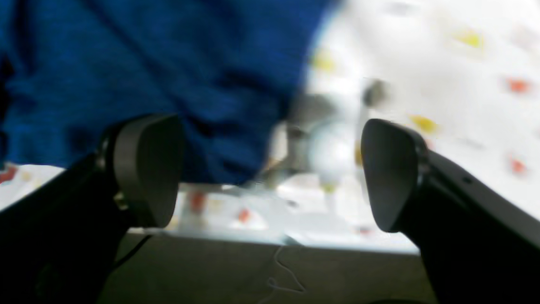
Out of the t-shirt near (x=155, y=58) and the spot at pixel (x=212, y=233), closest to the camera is the t-shirt near (x=155, y=58).
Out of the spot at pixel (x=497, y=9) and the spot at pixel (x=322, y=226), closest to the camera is the spot at pixel (x=497, y=9).
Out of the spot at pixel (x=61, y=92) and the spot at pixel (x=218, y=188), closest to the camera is the spot at pixel (x=61, y=92).
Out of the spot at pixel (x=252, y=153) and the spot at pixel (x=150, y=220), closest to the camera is the spot at pixel (x=150, y=220).
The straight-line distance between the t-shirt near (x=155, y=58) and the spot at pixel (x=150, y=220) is 63 millimetres.
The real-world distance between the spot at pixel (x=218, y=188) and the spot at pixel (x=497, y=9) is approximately 140 millimetres.
